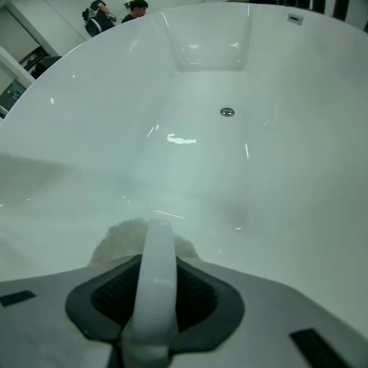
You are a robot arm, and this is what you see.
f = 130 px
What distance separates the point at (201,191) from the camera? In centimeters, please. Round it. About 43 cm from the camera.
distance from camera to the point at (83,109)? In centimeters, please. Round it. 31 cm from the camera.
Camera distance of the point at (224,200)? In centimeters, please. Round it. About 41 cm from the camera.
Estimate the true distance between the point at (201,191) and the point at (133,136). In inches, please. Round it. The distance is about 15 in.
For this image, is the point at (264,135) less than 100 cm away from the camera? Yep.
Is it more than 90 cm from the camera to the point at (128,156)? Nope.
